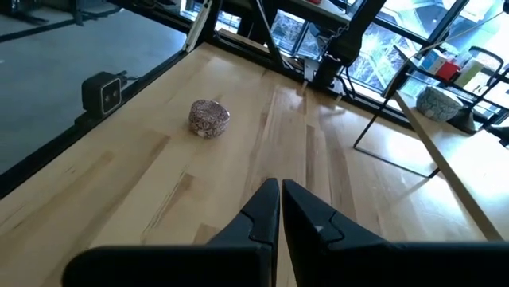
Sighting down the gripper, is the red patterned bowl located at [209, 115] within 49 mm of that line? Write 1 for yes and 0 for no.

0

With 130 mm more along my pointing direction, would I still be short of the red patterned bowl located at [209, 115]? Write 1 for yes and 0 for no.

1

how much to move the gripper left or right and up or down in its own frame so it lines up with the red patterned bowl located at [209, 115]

left 91 mm; down 45 mm

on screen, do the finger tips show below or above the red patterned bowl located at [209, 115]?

below

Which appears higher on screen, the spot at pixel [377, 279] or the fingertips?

the fingertips

